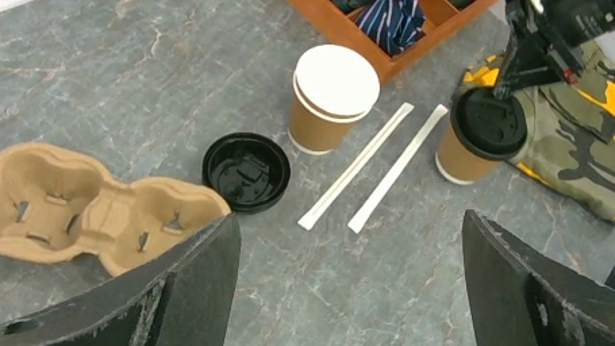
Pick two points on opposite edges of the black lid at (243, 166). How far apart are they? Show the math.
Real size: about 8.9 cm
Opposite edges: (216, 140), (278, 199)
Size in pixels = sqrt((278 - 216)^2 + (199 - 140)^2) = 86 px
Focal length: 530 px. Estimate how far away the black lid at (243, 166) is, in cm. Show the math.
Distance = focal length * real size / size in pixels = 530 * 8.9 / 86 = 54.8 cm
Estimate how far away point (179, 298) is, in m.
0.10
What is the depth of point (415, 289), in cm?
57.2
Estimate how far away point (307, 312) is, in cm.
52.0
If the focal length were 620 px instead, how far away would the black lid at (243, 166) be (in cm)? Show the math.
Distance = focal length * real size / size in pixels = 620 * 8.9 / 86 = 64.2 cm
